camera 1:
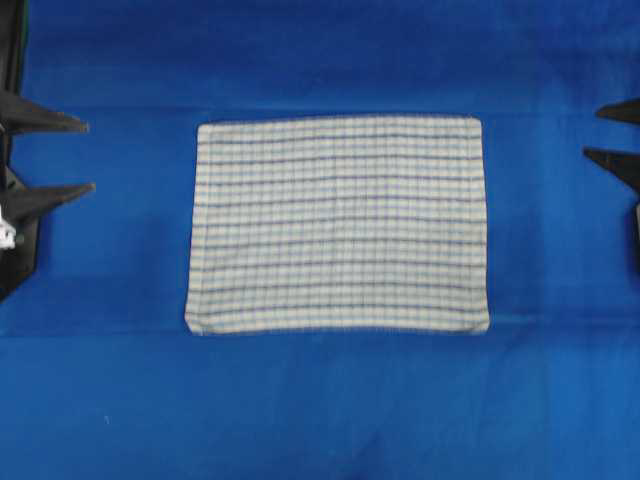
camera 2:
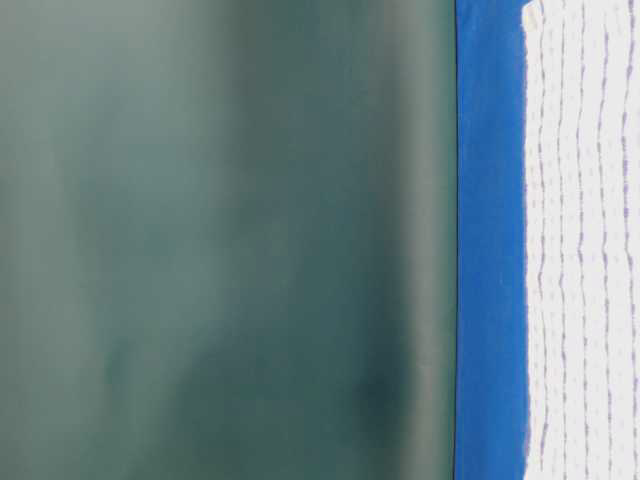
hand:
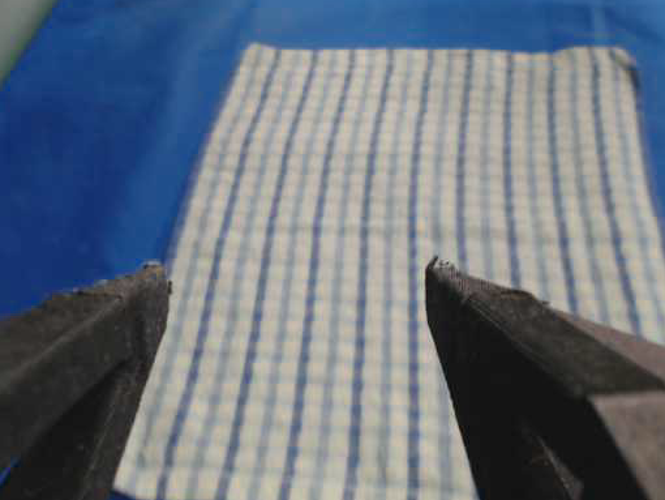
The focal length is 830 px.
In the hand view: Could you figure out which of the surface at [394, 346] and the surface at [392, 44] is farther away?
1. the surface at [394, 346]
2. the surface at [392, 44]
2
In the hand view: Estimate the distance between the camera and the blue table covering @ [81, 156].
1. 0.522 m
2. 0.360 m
1
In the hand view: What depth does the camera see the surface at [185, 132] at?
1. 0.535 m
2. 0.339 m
1
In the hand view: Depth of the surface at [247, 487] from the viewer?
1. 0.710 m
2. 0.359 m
2
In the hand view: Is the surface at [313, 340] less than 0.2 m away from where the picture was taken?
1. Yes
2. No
2
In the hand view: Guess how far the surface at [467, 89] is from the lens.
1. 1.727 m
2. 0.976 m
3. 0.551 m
3
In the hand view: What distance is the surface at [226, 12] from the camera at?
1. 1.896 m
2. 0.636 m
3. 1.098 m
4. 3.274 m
2
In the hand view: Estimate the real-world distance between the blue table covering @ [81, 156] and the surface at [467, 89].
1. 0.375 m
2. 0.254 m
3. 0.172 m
2
